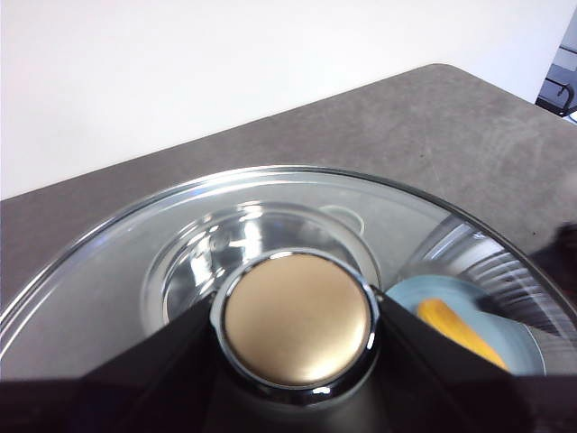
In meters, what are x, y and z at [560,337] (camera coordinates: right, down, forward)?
(0.105, 0.048, 0.163)

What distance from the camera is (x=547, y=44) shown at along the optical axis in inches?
53.55

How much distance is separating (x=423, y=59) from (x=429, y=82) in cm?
9.1

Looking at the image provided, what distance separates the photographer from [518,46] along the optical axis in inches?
50.22

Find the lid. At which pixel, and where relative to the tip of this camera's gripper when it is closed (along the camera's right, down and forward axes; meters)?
(135, 262), offset (-0.074, -0.006, 0.059)

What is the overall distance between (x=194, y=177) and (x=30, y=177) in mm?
278

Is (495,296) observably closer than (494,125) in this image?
Yes

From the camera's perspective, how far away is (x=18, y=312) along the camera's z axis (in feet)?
0.558

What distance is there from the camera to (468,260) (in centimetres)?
19.9

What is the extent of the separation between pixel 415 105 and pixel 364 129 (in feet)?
0.523

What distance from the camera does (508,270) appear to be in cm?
18.4

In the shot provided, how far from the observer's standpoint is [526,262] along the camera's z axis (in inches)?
7.04

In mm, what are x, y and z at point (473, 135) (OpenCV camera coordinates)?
(368, -168, 848)

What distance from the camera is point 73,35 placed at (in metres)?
0.620

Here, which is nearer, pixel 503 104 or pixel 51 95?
pixel 51 95

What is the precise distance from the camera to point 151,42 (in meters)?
0.687

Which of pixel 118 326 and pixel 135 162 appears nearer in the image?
pixel 118 326

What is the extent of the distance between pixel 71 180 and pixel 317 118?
0.507 meters
